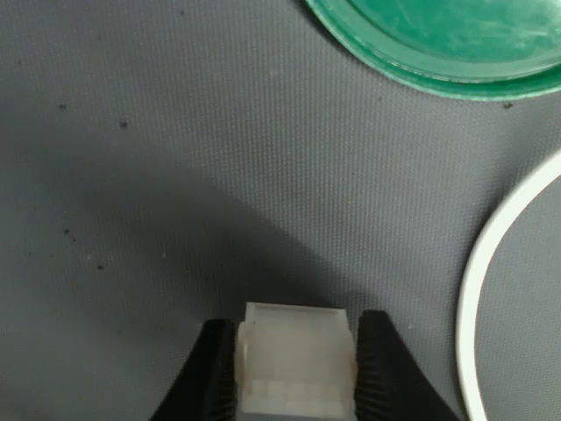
Input: How far away from the viewer does the green lid near (x=446, y=39) sit?
Output: 10.1 cm
Input: Give me the depth of point (x=507, y=229).
Output: 12.1 cm
Input: What is the direct line distance between the green lid near (x=446, y=39) and point (x=507, y=229)?
Output: 4.6 cm
Input: How far away from the viewer does point (x=92, y=386) sit?
Output: 14.4 cm
Input: Ranking point (x=541, y=356) and point (x=532, y=125) by distance from the camera, which comes out farther?
Output: Point (x=541, y=356)
